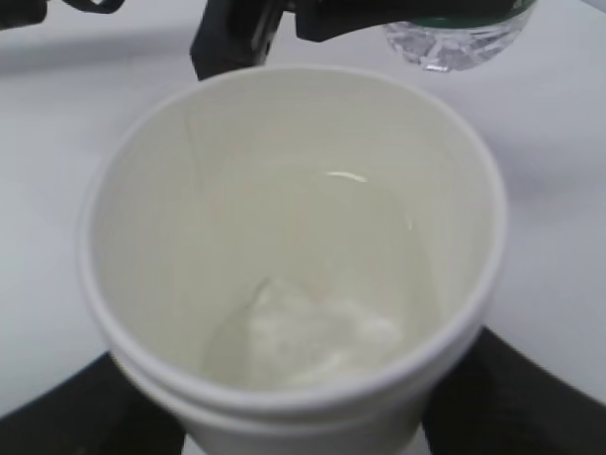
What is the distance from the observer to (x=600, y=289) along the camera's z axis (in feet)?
0.724

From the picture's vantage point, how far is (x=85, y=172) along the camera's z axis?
0.302 m

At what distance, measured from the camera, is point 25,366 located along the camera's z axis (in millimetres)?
203

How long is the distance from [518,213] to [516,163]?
0.047 meters

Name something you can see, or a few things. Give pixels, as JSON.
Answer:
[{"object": "cup", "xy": [287, 250]}]

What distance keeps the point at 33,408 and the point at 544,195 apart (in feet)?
0.874

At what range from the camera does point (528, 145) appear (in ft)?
0.998

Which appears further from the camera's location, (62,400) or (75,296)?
(75,296)

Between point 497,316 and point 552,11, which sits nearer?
point 497,316

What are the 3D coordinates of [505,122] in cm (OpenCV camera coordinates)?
(13.7, -7.1, 32.5)

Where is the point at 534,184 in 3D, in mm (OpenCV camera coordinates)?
(132, -25, 276)

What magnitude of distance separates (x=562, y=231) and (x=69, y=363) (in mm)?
239

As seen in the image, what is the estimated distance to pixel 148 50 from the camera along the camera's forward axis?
436mm

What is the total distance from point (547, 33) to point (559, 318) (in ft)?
1.094

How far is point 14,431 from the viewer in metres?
0.068

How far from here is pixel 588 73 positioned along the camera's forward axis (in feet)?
1.229

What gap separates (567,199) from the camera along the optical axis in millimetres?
267

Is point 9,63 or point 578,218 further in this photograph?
point 9,63
